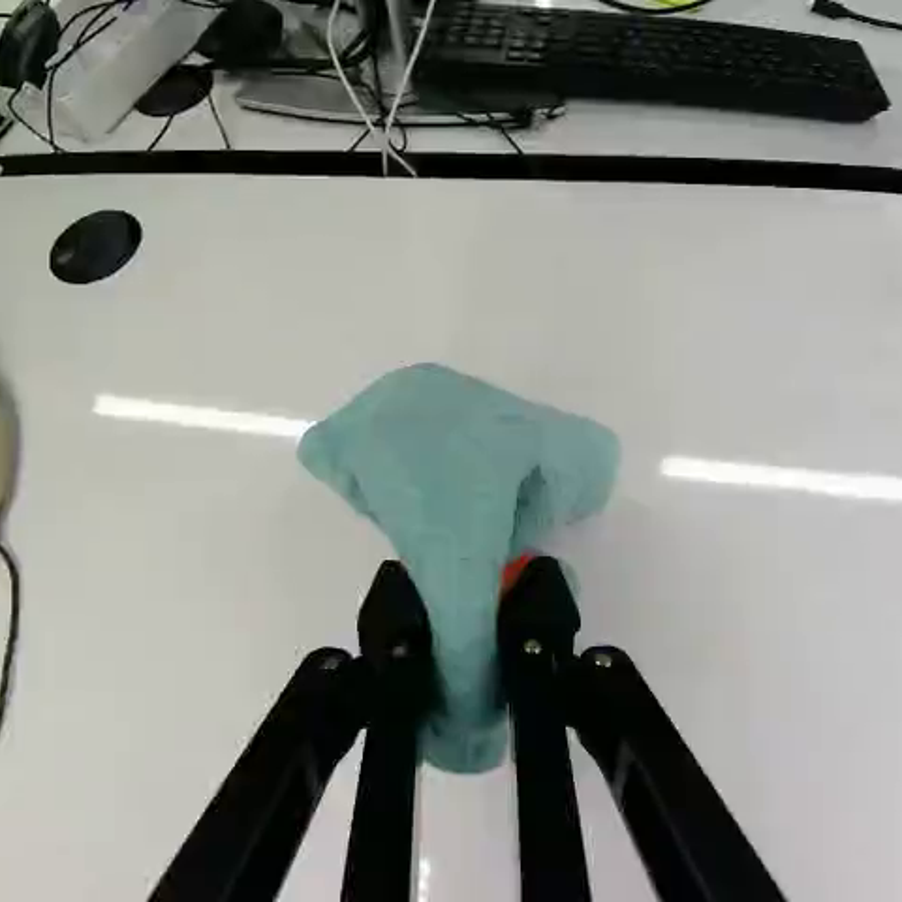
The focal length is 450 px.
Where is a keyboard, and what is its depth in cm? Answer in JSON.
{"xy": [485, 47], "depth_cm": 42.4}
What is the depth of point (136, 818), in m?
0.26
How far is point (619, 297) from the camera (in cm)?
36.5
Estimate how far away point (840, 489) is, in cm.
30.2
